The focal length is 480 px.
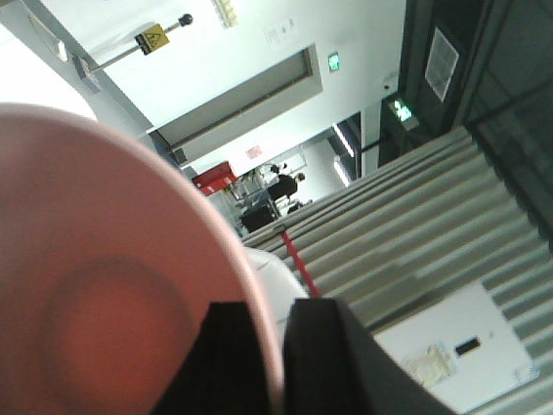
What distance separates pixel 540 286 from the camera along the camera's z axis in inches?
120.26

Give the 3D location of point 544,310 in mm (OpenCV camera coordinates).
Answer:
(1601, 613, 2939)

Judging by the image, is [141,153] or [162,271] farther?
[162,271]

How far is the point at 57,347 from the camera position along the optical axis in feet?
0.502

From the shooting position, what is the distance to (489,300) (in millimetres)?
2706

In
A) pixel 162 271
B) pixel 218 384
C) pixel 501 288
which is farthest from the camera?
pixel 501 288

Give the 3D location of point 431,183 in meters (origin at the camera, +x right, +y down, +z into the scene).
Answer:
(1.145, -0.181, 3.596)

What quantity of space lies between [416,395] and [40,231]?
0.117 metres

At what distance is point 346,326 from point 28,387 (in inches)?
4.34

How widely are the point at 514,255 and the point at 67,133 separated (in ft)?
11.855

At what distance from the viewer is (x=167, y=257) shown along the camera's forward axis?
0.145 m

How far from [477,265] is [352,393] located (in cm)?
354.8

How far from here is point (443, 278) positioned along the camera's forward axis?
3.364 metres

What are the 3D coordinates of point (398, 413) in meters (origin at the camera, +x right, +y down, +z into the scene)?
(0.018, 0.031, 0.074)

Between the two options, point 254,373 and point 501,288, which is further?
point 501,288

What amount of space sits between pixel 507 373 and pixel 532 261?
3.200ft

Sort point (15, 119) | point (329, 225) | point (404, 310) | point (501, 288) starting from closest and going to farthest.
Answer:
point (15, 119) → point (501, 288) → point (404, 310) → point (329, 225)

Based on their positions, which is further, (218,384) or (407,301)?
(407,301)

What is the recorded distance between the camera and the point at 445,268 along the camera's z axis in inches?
133.23

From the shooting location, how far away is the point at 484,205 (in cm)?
345.4

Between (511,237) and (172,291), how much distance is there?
11.793 feet

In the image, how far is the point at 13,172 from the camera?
0.405ft

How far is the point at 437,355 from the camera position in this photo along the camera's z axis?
265.7cm
